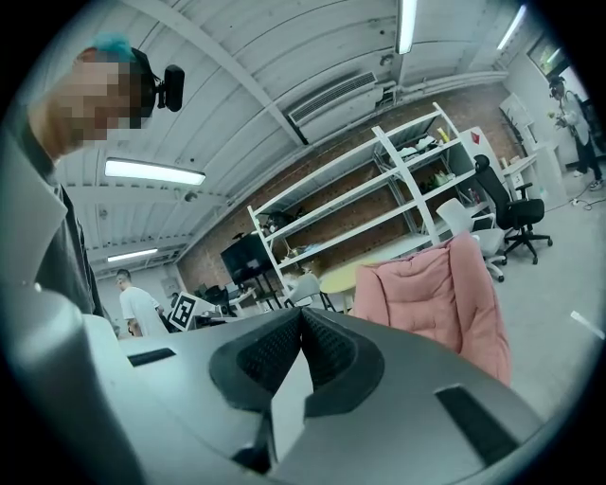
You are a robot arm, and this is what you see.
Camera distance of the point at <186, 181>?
1.48 m
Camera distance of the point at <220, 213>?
3.15 m
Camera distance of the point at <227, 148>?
1.81 m
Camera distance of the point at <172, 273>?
4.26 m
